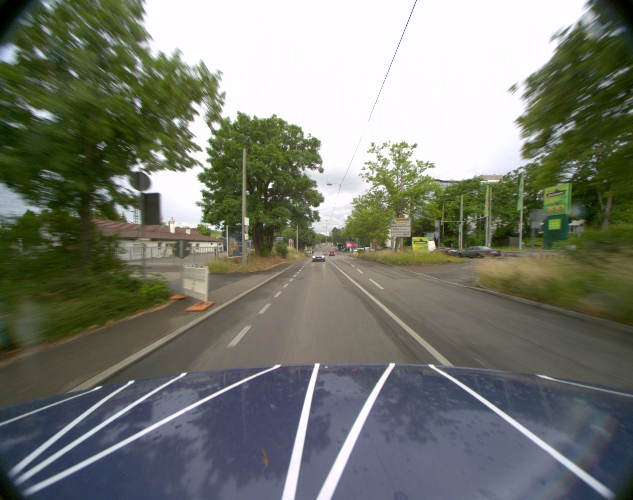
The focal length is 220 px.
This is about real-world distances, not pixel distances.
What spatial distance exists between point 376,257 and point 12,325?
28.9m

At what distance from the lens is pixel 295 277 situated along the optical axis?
13.8m

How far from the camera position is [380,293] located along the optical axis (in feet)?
27.3

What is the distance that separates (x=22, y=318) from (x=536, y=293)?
1114 cm

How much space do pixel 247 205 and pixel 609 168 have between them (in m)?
18.4

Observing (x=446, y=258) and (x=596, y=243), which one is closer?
(x=596, y=243)

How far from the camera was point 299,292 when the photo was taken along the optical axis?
888 cm

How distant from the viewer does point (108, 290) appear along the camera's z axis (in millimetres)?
5902

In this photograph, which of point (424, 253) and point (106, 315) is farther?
point (424, 253)

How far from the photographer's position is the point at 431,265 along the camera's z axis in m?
18.6

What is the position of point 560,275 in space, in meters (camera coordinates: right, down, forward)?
(6.82, 0.65, 6.25)

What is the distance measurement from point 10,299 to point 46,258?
219 centimetres

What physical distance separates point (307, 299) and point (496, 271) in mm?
6958

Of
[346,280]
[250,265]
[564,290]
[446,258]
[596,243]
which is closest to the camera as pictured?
[564,290]

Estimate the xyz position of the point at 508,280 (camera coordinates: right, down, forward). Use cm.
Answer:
(611, 90, 711)

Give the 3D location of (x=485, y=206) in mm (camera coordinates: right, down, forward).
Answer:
(26824, -7256, 35495)

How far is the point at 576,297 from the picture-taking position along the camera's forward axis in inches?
205

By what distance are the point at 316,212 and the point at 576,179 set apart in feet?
157

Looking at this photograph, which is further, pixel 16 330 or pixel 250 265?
pixel 250 265

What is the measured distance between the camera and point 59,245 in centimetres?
696

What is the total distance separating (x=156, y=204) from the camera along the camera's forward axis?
22.3ft

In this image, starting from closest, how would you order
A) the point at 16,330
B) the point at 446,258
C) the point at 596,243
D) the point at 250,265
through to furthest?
the point at 16,330
the point at 596,243
the point at 250,265
the point at 446,258

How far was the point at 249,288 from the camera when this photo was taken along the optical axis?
971cm
